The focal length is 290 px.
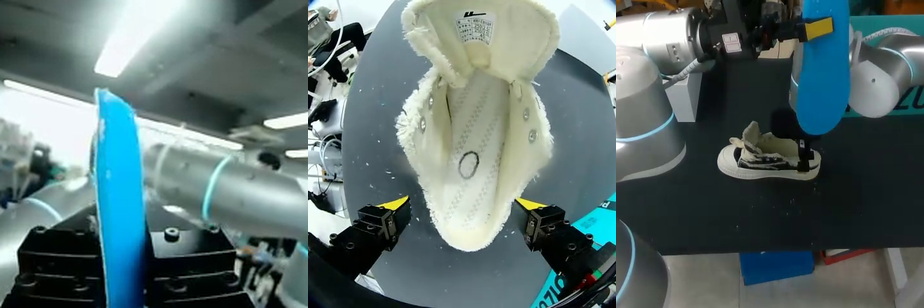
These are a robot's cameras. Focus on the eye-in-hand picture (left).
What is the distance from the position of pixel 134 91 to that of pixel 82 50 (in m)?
1.125

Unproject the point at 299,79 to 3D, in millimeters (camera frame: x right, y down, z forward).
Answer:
(1916, -886, 3403)

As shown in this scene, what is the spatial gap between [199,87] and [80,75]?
2038 mm

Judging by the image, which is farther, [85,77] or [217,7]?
[85,77]

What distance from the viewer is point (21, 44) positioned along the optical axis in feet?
14.365

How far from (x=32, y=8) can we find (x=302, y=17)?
3209 mm

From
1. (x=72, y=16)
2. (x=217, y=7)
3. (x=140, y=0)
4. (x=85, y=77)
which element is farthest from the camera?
(x=85, y=77)

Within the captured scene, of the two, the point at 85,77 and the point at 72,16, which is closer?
the point at 72,16

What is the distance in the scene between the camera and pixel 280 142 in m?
5.629

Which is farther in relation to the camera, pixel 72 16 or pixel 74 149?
pixel 74 149

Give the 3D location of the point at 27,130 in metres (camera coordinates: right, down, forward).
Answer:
(-2.280, -0.369, 4.920)

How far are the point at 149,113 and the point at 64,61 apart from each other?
175.9cm

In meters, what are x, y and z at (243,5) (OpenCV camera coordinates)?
(0.832, -1.270, 2.276)

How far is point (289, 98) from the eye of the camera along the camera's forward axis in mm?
4023

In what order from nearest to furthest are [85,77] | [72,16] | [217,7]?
[217,7], [72,16], [85,77]

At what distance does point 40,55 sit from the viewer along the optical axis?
4.639 metres

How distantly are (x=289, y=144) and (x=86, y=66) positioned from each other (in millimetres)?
4283

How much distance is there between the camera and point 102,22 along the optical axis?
10.640 ft

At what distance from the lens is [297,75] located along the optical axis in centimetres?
331.2

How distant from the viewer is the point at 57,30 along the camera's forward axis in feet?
12.067

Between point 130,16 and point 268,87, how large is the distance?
8.616ft

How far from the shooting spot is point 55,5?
3.043 meters

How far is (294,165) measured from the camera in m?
5.745
